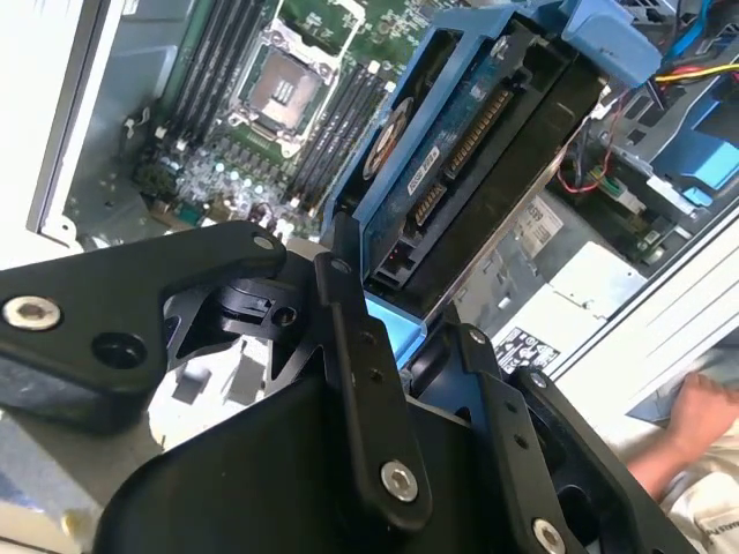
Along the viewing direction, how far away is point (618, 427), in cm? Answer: Around 87.1 cm.
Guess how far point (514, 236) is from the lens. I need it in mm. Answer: Around 413 mm.
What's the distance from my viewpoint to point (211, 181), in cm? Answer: Around 45.2 cm.
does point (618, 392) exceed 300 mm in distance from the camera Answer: Yes.
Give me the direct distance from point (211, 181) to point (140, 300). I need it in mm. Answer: Around 408 mm.
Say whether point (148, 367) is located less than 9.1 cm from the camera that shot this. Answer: Yes.
